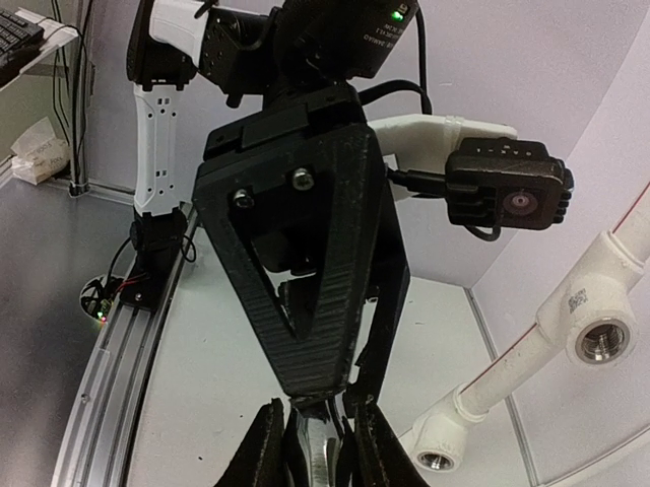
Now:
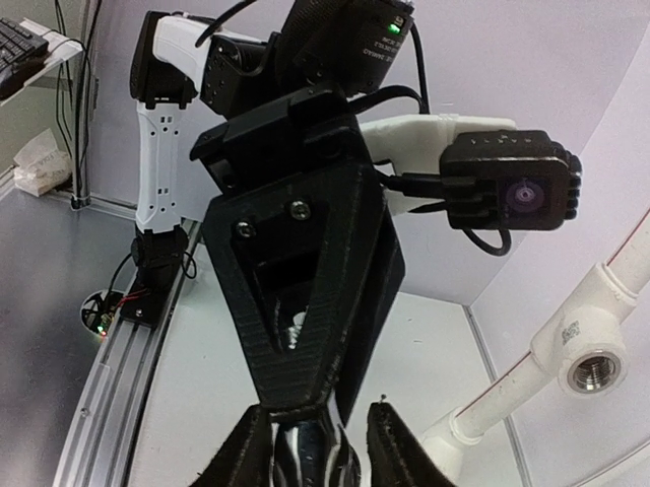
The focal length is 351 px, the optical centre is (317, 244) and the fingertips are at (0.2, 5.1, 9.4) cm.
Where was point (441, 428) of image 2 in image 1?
[445, 405]
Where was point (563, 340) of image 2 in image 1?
[570, 308]
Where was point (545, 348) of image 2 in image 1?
[552, 318]
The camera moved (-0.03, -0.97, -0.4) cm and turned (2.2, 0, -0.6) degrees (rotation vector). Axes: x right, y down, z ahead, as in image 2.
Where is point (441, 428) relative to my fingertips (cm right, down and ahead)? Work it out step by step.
Match in image 1: (445, 405)
Lens distortion: too large to triangulate
Depth by eye ≈ 22.4 cm
Right of the camera ≈ 9.2 cm
Down from the camera ≈ 13.7 cm
From the fingertips = (right, down, depth) - fingertips = (9.2, 13.7, 22.4) - (0.2, 5.1, 9.4) = (9.0, 8.6, 13.0) cm
If I closed now, would that point be between the fingertips? no
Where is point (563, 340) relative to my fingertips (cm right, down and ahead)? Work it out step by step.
Match in image 1: (570, 308)
Lens distortion: too large to triangulate
Depth by eye ≈ 13.7 cm
Right of the camera ≈ 11.9 cm
Down from the camera ≈ 4.7 cm
From the fingertips = (right, down, depth) - fingertips = (11.9, 4.7, 13.7) - (0.2, 5.1, 9.4) = (11.7, -0.4, 4.3) cm
If I closed now, would that point be between the fingertips? no
